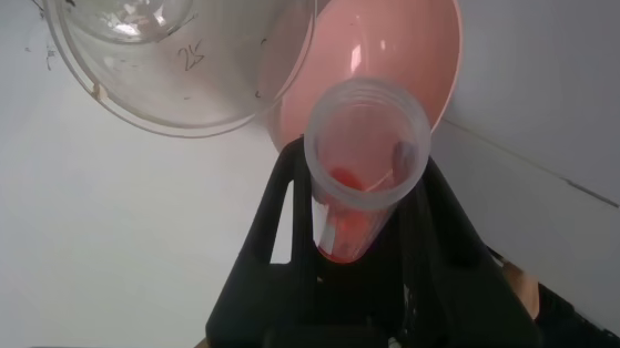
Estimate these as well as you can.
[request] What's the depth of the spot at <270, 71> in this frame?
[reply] 8.5 in
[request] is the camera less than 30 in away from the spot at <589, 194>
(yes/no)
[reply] Yes
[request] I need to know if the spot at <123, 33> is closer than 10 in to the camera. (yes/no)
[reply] Yes
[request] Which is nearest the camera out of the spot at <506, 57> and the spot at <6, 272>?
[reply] The spot at <6, 272>
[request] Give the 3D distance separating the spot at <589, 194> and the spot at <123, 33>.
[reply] 15.9 in
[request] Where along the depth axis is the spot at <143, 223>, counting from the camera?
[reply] 10.0 in
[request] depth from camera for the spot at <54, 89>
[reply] 7.3 in
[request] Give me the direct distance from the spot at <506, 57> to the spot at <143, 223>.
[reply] 12.5 in
